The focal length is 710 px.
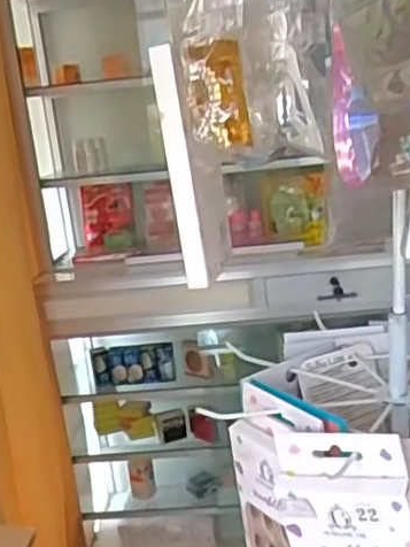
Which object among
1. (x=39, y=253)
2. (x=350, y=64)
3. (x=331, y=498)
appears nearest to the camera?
(x=350, y=64)

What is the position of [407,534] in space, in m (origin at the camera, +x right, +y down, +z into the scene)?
(0.094, 0.122, 0.318)

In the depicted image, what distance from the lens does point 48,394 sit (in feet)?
5.663

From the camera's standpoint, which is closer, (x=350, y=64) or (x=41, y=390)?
(x=350, y=64)

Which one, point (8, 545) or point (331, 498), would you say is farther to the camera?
point (8, 545)

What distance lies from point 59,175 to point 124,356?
60.6 cm

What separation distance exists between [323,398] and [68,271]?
5.196ft

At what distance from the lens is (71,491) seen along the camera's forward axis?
1.786m

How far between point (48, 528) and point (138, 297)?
0.628 metres

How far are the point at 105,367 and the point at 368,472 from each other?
5.353 feet

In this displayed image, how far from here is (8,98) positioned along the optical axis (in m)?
1.791

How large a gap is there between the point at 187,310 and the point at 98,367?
29.7 cm

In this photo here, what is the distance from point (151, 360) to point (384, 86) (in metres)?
1.673

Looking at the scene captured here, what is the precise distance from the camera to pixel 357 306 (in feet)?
5.768

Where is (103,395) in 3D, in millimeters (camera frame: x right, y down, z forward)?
(-294, 356, 2025)

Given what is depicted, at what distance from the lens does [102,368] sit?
75.41 inches

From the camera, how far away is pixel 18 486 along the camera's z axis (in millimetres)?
1533

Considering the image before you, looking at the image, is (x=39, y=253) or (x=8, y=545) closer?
(x=8, y=545)

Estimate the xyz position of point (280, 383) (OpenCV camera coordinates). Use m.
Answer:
(0.047, 0.068, 0.434)

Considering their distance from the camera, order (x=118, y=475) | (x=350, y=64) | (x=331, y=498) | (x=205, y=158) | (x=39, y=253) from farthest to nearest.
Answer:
(x=118, y=475), (x=39, y=253), (x=205, y=158), (x=331, y=498), (x=350, y=64)

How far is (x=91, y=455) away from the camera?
83.57 inches

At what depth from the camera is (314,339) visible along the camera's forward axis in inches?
18.42

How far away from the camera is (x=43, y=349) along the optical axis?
5.630 ft
